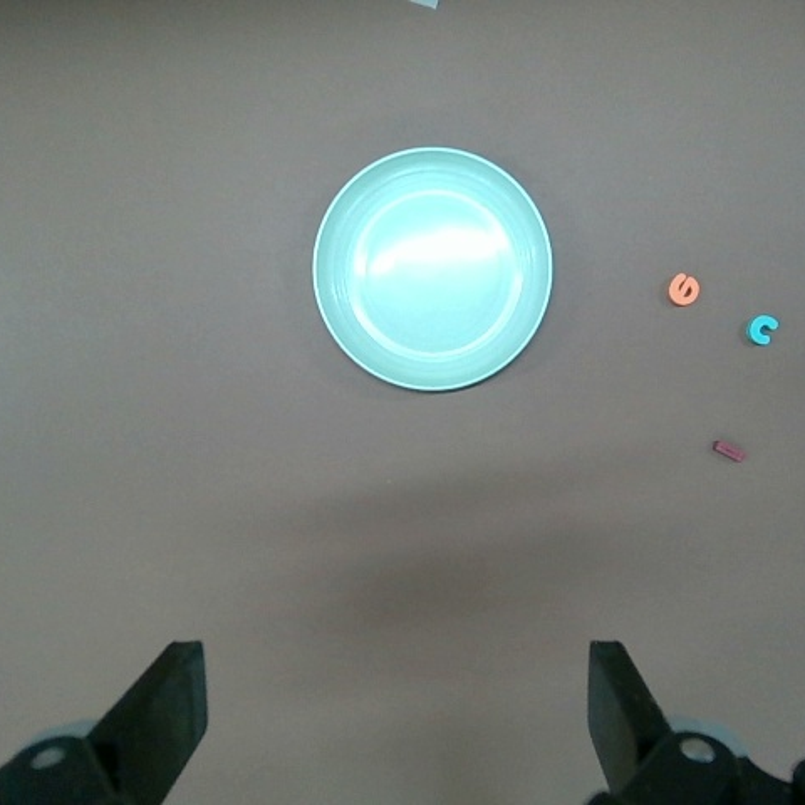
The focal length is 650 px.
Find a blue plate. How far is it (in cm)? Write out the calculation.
Location: (431, 244)
Edges: (432, 148), (432, 389)
Size in pixels = 389 - 148 = 241 px
True size ≈ 19.8 cm
Depth = focal length · true size / size in pixels = 650 · 19.8 / 241 = 53.4 cm
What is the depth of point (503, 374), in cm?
57.1
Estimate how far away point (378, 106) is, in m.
0.546
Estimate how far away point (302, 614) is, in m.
0.595
